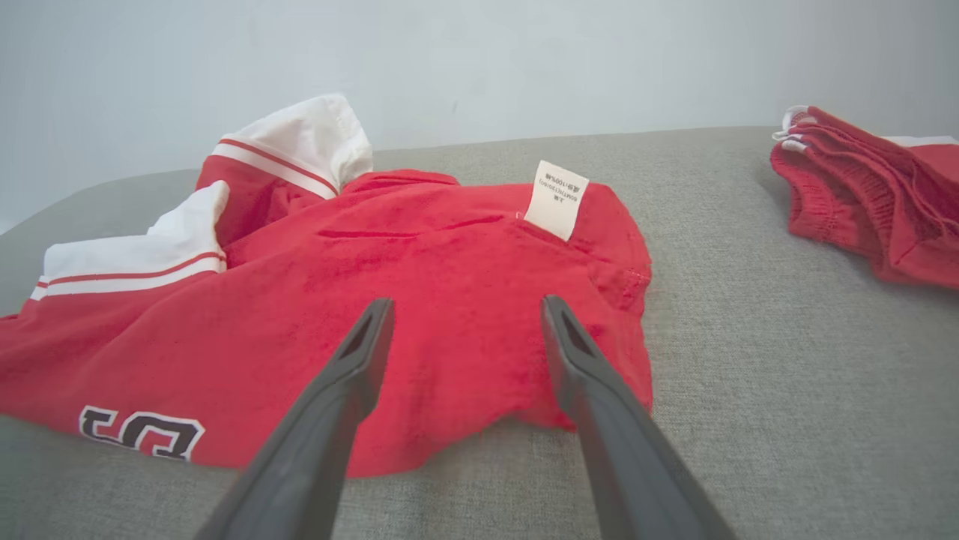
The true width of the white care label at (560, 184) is 0.02 m.
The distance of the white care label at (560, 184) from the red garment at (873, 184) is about 0.18 m.
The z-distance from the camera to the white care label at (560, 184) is 0.18 m.
